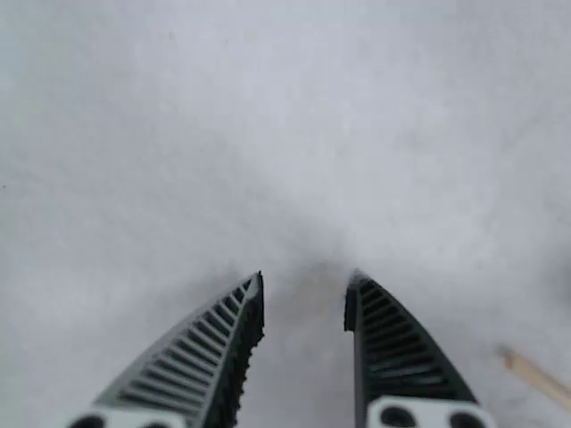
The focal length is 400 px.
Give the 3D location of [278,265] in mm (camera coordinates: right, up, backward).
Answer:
(1, -15, -111)

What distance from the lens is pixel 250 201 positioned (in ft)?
0.352

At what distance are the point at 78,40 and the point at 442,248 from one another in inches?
4.22

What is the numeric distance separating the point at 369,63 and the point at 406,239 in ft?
0.152

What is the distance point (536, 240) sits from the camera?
0.109 metres

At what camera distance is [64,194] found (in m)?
0.107

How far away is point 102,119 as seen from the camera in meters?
0.103

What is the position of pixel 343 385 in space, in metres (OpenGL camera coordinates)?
(0.020, -0.052, -0.119)

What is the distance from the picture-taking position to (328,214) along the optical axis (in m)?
0.108

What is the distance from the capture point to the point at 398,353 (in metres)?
0.087

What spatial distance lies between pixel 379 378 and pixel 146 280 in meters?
0.066

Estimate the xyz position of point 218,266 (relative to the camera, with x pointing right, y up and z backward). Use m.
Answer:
(-0.016, -0.016, -0.111)

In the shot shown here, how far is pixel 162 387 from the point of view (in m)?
0.080

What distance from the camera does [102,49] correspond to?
0.100 m

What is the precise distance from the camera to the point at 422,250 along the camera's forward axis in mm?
110

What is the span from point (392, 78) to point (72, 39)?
0.258 ft

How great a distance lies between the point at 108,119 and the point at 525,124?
0.105 metres

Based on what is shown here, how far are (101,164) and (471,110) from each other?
95 millimetres
